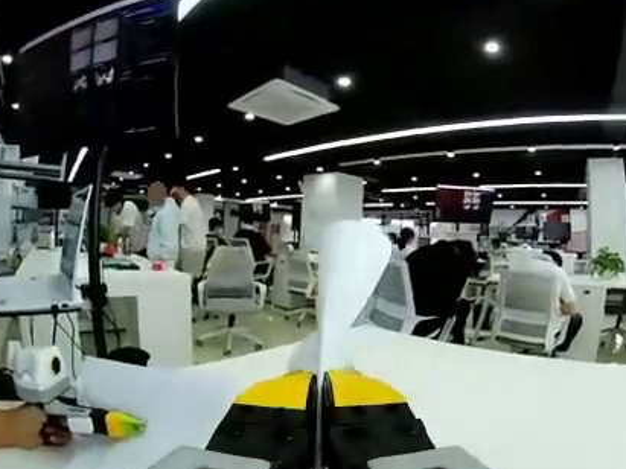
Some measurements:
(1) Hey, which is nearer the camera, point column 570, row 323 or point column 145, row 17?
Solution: Point column 145, row 17.
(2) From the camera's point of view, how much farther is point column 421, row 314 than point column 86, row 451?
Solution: 154.4 centimetres behind.
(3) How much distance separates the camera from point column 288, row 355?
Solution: 79.0 centimetres from the camera.
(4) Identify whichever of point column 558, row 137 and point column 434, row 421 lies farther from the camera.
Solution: That would be point column 558, row 137.
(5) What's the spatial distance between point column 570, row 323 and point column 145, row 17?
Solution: Estimated: 293.2 centimetres.
